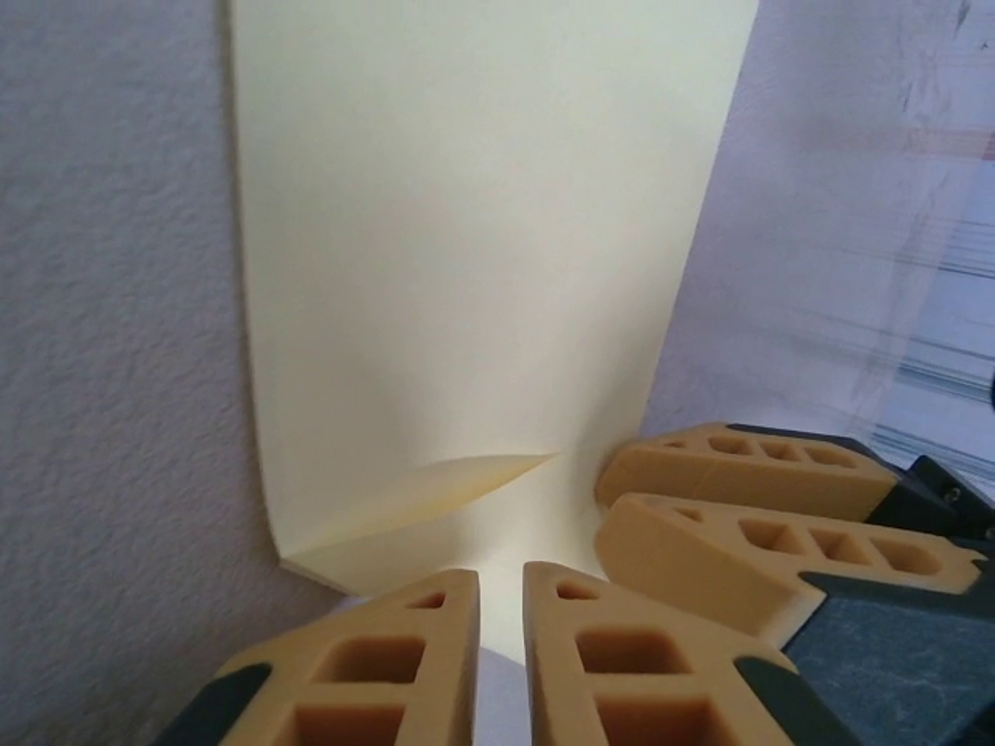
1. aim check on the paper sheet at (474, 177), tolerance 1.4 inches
No.
